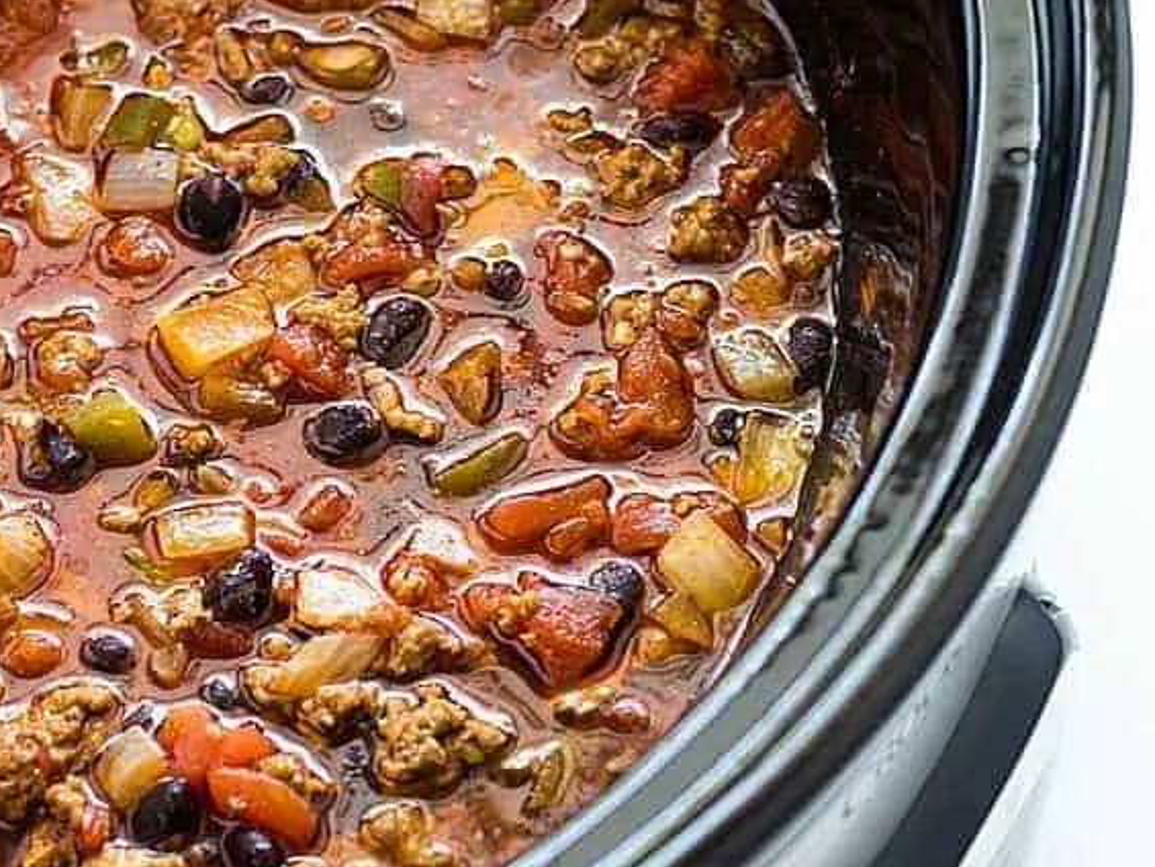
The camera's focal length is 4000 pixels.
Range to the diced tomato seen at 546,624? approximately 0.650 meters
Check: the surface at 52,146 nearer than 2 meters to camera? yes
From this vantage point, how far off is the surface at 540,326? approximately 0.690 meters
How far away does the surface at 219,287 sit from the point where this was shot? approximately 0.697 meters
Less than 0.39 meters from the camera: is that where the surface at 375,675 is? no
